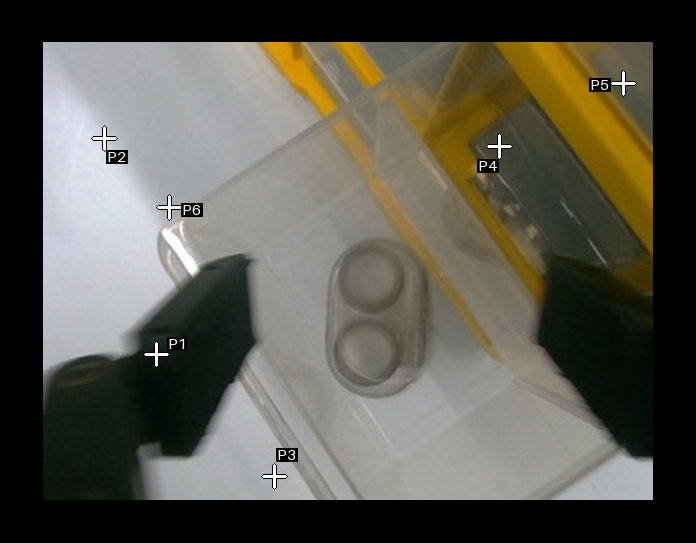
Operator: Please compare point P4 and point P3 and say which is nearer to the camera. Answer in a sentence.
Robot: Comparing point P4 with point P3, the nearer to the camera is point P4.
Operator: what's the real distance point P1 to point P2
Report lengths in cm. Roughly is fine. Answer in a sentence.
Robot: Point P1 and point P2 are 31 cm apart.
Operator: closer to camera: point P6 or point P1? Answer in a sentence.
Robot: Weighing point P6 against point P1 for camera distance, the nearer is point P1.
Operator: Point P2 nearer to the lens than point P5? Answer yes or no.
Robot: no
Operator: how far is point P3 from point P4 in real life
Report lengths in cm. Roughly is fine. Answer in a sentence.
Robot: The real-world distance between point P4 and point P3 is approximately 26 cm.
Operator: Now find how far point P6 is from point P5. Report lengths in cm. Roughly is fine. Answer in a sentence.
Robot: A string stretched from point P5 to point P6 would measure 29 cm.
